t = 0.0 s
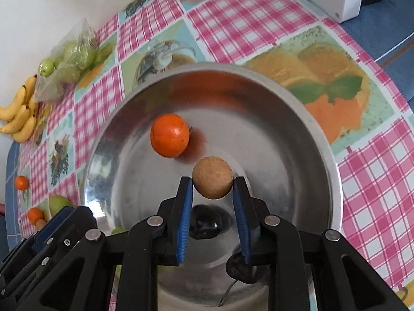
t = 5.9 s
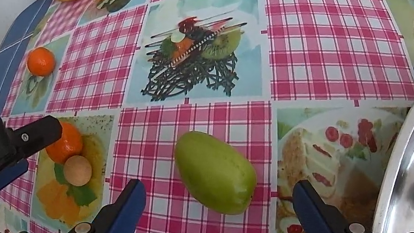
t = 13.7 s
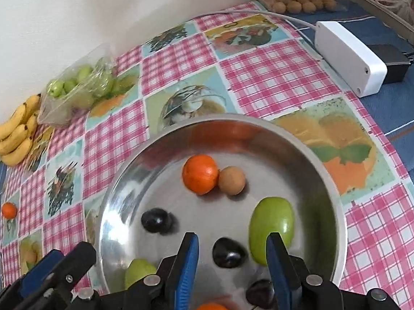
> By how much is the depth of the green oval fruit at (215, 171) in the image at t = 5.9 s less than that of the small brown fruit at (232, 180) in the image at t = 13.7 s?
0.084 m
